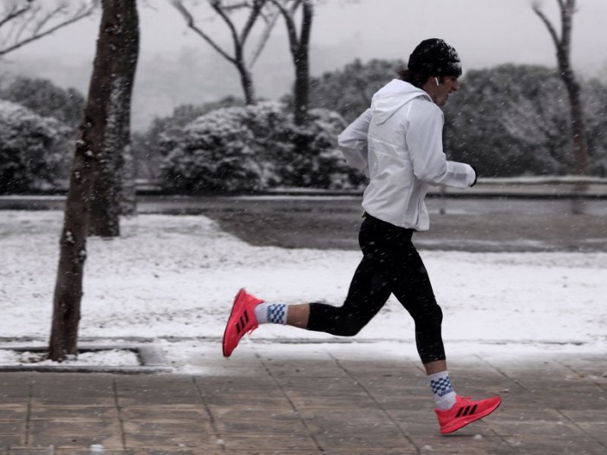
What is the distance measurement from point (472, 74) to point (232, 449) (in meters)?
24.8

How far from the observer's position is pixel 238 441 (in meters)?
4.96

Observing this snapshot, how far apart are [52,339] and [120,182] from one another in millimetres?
8673

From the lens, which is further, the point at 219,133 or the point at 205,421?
the point at 219,133

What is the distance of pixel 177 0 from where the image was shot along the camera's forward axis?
2706 centimetres

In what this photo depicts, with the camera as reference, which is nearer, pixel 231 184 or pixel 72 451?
pixel 72 451

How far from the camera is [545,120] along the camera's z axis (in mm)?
29266

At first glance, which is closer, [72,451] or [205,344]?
[72,451]

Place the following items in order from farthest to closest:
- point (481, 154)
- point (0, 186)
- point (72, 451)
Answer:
point (481, 154) → point (0, 186) → point (72, 451)

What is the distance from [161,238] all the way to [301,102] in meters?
13.1

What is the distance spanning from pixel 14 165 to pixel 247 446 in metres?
18.9

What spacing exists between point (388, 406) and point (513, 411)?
0.61m

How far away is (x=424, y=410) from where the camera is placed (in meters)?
5.65

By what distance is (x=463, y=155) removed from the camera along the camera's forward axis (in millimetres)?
28172

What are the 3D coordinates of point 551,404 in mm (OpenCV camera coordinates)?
(1246, 887, 5848)

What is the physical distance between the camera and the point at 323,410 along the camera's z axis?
18.3 feet

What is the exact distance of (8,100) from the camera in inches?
1009

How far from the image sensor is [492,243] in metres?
14.6

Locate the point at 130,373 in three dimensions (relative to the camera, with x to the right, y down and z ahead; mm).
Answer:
(-919, 778, 6191)

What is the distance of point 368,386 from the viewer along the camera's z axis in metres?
6.13

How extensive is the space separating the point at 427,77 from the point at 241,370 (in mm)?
2096

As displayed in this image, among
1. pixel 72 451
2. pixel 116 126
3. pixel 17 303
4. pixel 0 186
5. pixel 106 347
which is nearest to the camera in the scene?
pixel 72 451

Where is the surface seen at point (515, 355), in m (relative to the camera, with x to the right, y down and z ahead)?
(1.29, 0.78, 7.11)
